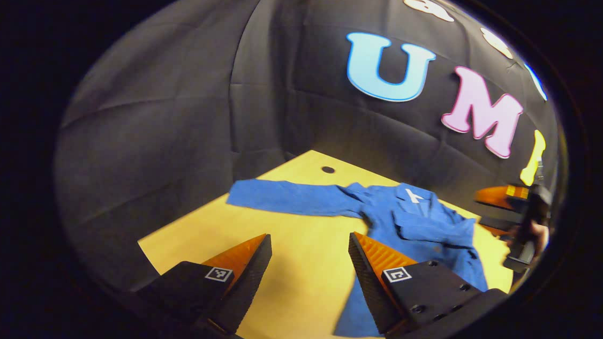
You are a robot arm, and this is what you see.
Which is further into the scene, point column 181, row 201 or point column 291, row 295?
point column 181, row 201
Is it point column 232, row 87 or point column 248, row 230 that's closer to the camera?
point column 248, row 230
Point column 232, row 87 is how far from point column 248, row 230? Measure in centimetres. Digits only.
57
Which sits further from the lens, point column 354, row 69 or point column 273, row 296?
point column 354, row 69
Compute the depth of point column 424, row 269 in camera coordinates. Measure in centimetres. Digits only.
6
